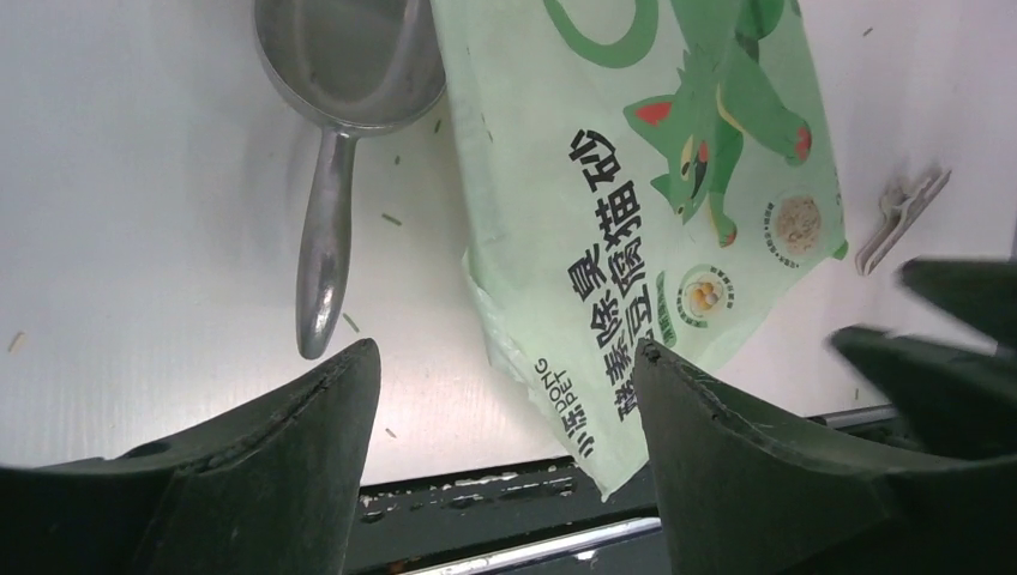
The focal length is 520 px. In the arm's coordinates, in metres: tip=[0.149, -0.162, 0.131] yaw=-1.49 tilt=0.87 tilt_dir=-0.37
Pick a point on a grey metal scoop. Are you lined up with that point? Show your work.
Grey metal scoop: at (350, 59)
Spot straight below the gripper: (392, 298)
Offset right in the picture ≈ -0.016 m
Offset up in the picture ≈ 0.115 m
Picture right, in the arm's axes = (cos(yaw), sin(yaw)) = (cos(-1.49), sin(-1.49)) = (0.081, -0.997)
Picture up, in the arm's axes = (-sin(yaw), cos(yaw)) = (0.997, 0.081)
Move = offset right · picture right + offset up · picture up = -0.016 · (0.081, -0.997) + 0.115 · (0.997, 0.081) = (0.113, 0.025) m
Target = tip + move = (0.149, -0.162) + (0.113, 0.025) = (0.262, -0.137) m
Distance to move = √(0.113² + 0.025²) = 0.116 m
Lined up (within 0.02 m)? 0.116 ≥ 0.02, so no
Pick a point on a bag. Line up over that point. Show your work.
Bag: at (641, 120)
Spot straight below the gripper: (392, 298)
Offset right in the picture ≈ 0.109 m
Offset up in the picture ≈ 0.086 m
Picture right, in the arm's axes = (cos(yaw), sin(yaw)) = (cos(-1.49), sin(-1.49)) = (0.081, -0.997)
Picture up, in the arm's axes = (-sin(yaw), cos(yaw)) = (0.997, 0.081)
Move = offset right · picture right + offset up · picture up = 0.109 · (0.081, -0.997) + 0.086 · (0.997, 0.081) = (0.095, -0.102) m
Target = tip + move = (0.149, -0.162) + (0.095, -0.102) = (0.244, -0.264) m
Distance to move = √(0.095² + (-0.102)²) = 0.139 m
Lined up before moving (within 0.02 m)? 0.139 ≥ 0.02, so no
